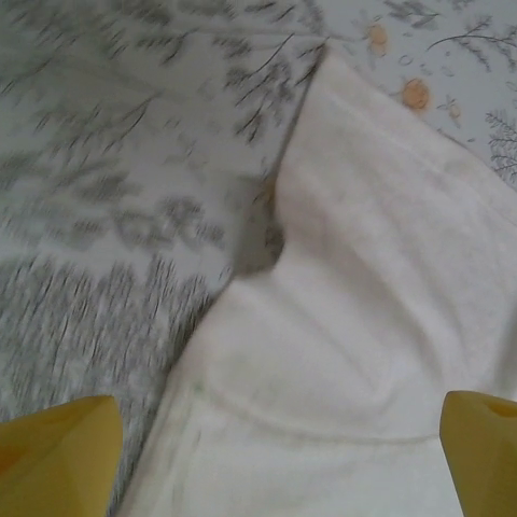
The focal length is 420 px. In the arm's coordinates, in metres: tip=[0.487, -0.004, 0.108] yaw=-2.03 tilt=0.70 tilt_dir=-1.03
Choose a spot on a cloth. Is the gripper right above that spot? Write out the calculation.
Cloth: at (411, 290)
Going straight down, the gripper lands at: (190, 365)
Gap right in the picture ≈ 0.118 m
Gap up in the picture ≈ 0.032 m
Picture right, in the arm's axes = (cos(yaw), sin(yaw)) = (cos(-2.03), sin(-2.03)) = (-0.443, -0.896)
Picture up, in the arm's axes = (-sin(yaw), cos(yaw)) = (0.896, -0.443)
Move = gap right * picture right + gap up * picture up = 0.118 * (-0.443, -0.896) + 0.032 * (0.896, -0.443) = (-0.024, -0.120) m
Target = tip + move = (0.487, -0.004) + (-0.024, -0.120) = (0.463, -0.124) m
Distance to move = sqrt((-0.024)^2 + (-0.120)^2) = 0.122 m
Lined up (within 0.02 m)? 0.122 >= 0.02, so no
